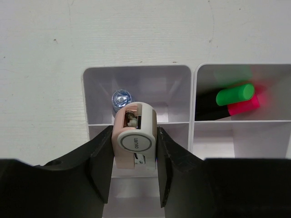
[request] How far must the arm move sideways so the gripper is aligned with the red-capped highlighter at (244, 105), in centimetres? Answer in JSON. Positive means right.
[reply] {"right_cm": 12.4}
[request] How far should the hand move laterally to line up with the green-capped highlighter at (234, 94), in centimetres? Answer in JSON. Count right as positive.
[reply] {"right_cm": 10.3}
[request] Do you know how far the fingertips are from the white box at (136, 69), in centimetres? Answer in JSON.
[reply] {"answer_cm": 5.3}
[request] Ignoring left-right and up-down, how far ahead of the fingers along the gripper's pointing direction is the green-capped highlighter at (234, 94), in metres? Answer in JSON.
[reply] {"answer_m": 0.051}
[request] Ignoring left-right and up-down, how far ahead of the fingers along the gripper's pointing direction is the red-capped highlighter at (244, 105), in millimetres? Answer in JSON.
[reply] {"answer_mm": 54}
